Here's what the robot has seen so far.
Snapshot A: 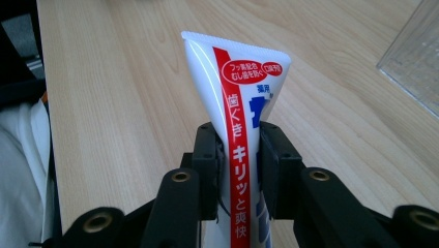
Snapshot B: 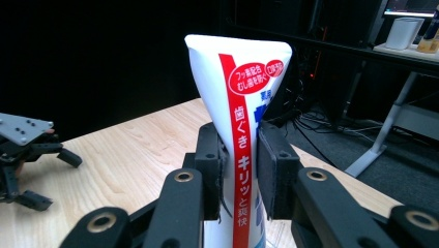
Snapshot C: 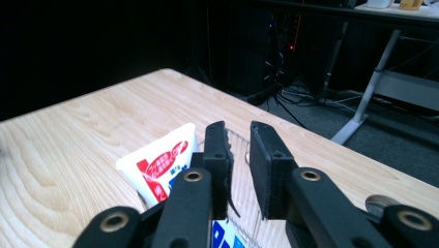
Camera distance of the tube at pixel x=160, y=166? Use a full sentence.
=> In camera coordinates, the tube at pixel x=160, y=166 has a depth of 15.3 centimetres.
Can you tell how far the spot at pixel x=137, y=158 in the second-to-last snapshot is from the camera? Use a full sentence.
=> From the lens, the spot at pixel x=137, y=158 in the second-to-last snapshot is about 44.1 centimetres away.
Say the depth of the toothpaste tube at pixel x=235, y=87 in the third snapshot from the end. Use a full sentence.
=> The distance between the lens and the toothpaste tube at pixel x=235, y=87 in the third snapshot from the end is 8.6 centimetres.
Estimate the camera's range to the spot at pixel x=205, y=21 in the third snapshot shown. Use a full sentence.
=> Along the camera's viewing axis, the spot at pixel x=205, y=21 in the third snapshot shown is 127.3 centimetres out.
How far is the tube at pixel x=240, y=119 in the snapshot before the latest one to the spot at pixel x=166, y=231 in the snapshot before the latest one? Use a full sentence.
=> The distance separating the tube at pixel x=240, y=119 in the snapshot before the latest one and the spot at pixel x=166, y=231 in the snapshot before the latest one is roughly 5.0 centimetres.
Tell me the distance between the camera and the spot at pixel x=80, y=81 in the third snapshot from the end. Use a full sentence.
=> The spot at pixel x=80, y=81 in the third snapshot from the end lies at roughly 22.5 centimetres from the camera.
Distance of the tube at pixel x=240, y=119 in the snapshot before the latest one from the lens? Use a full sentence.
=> The camera is separated from the tube at pixel x=240, y=119 in the snapshot before the latest one by 8.7 centimetres.
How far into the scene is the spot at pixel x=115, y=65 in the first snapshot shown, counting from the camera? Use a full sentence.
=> From the look of it, the spot at pixel x=115, y=65 in the first snapshot shown is 23.2 centimetres from the camera.
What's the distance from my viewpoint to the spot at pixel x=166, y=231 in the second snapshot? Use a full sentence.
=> From the lens, the spot at pixel x=166, y=231 in the second snapshot is about 4.9 centimetres away.
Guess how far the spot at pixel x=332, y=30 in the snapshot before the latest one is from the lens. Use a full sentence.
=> The camera depth at the spot at pixel x=332, y=30 in the snapshot before the latest one is 160.8 centimetres.
